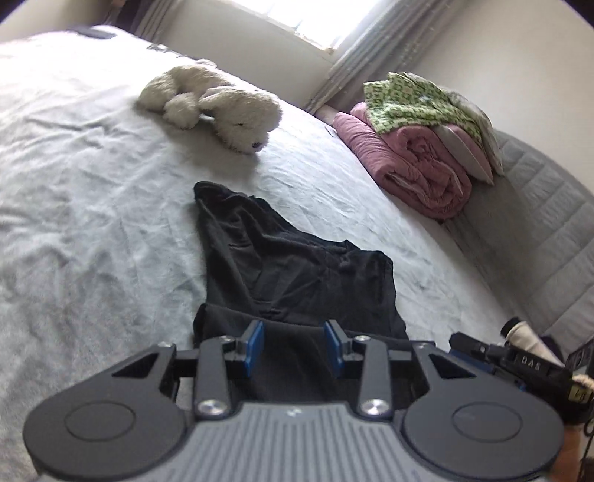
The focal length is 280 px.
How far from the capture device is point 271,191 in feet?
1.38

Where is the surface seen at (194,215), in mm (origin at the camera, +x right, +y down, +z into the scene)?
(-103, -46, 273)

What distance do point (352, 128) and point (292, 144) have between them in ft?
1.97

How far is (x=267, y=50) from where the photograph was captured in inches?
73.22

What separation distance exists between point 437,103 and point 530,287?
82.4 cm

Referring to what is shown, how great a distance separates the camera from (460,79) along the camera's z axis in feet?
4.74

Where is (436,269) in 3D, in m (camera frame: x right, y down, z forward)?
(0.362, 0.024, 0.635)

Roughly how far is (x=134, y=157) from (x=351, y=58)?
2299mm

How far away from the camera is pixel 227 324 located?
0.18 m

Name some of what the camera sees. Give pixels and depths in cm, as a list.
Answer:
- bed (93, 223): 18.7 cm
- black garment (297, 267): 29.8 cm
- plush dog (223, 104): 39.6 cm

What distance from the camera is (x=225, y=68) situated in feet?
6.25

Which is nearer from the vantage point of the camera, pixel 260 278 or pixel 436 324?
pixel 260 278

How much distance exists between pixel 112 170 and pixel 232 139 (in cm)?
25.1

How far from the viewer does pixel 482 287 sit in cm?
79.8

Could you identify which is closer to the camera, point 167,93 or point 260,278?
point 260,278

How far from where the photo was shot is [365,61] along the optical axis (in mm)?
1833

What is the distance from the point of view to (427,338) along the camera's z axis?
0.37 m

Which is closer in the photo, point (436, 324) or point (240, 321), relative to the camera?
point (240, 321)
